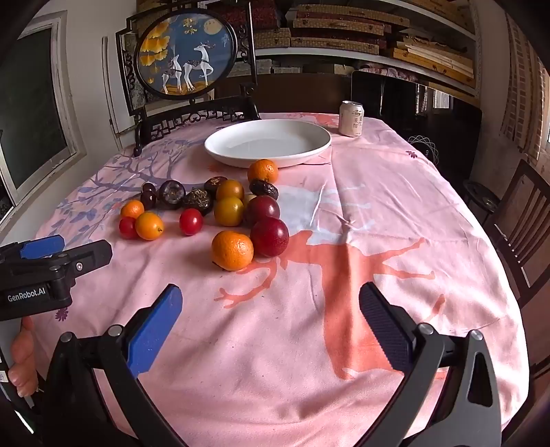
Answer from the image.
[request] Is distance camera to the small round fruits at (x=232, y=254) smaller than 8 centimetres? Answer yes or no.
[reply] No.
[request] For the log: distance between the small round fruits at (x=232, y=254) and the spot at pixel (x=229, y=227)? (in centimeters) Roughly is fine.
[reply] About 7 centimetres.
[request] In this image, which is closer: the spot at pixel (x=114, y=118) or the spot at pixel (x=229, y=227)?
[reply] The spot at pixel (x=229, y=227).
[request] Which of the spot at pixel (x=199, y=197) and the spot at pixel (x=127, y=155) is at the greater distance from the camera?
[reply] The spot at pixel (x=127, y=155).
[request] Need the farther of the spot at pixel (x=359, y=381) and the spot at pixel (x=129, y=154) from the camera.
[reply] The spot at pixel (x=129, y=154).
